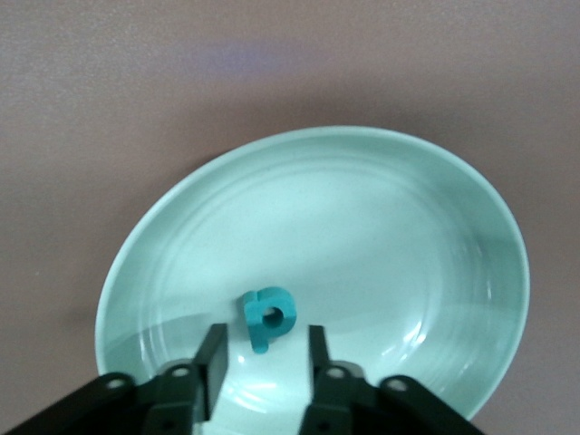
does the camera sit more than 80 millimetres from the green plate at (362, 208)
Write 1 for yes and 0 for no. 1
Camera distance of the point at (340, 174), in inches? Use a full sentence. Seen from the camera, the point at (340, 174) lies at a depth of 6.0 inches.
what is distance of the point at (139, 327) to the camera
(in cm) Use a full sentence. The distance from the camera to the point at (139, 327) is 15.4 centimetres.
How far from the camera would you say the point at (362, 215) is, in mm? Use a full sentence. Measured from the camera, the point at (362, 215) is 163 millimetres away.
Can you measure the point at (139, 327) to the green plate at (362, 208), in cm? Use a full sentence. Between the point at (139, 327) and the green plate at (362, 208), the distance is 11.4 centimetres.
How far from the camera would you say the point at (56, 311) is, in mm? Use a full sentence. The point at (56, 311) has a depth from the camera of 166 millimetres.
